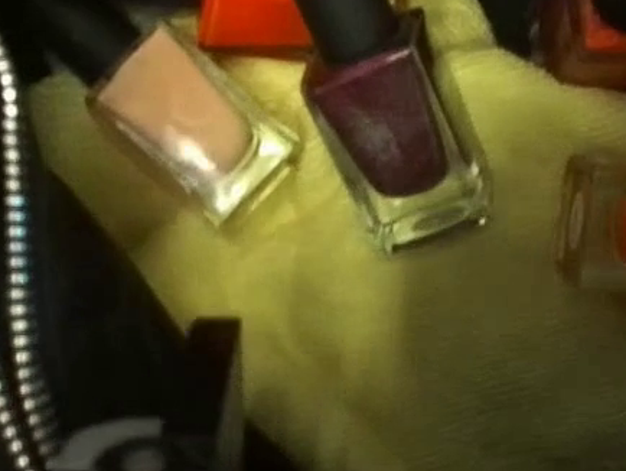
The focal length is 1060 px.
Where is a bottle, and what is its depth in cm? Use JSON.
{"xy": [410, 165], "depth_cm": 21.8}
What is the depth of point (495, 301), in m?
0.237
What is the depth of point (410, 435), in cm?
23.4
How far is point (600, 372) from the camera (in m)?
0.233
